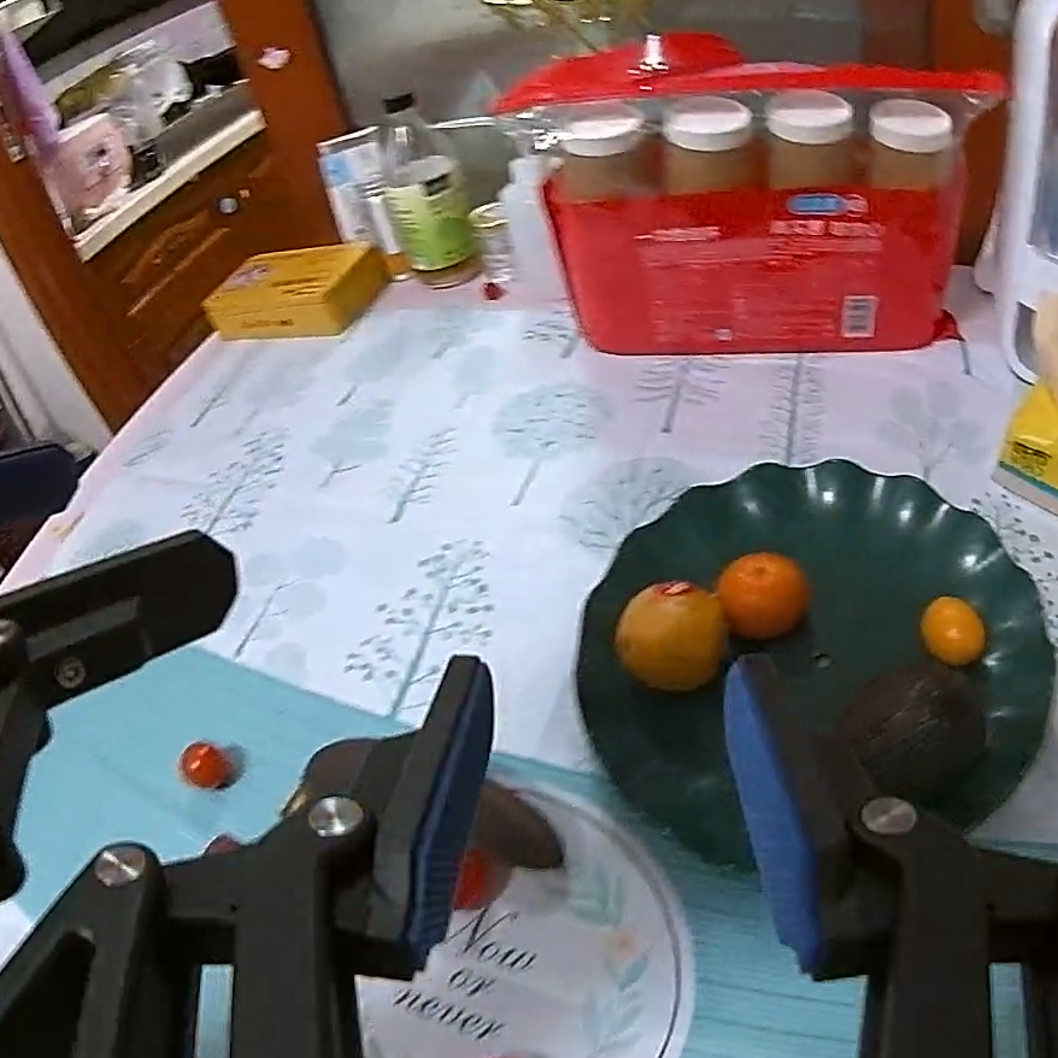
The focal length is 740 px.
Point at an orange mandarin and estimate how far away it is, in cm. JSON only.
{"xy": [763, 595], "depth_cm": 35.2}
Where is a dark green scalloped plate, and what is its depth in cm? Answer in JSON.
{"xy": [847, 499], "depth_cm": 41.1}
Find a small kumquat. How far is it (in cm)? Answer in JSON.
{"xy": [952, 628], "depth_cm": 32.7}
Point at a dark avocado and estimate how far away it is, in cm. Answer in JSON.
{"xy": [916, 728], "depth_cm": 27.1}
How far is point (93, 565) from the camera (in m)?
0.095
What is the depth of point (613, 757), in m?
0.320
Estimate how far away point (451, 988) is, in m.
0.270
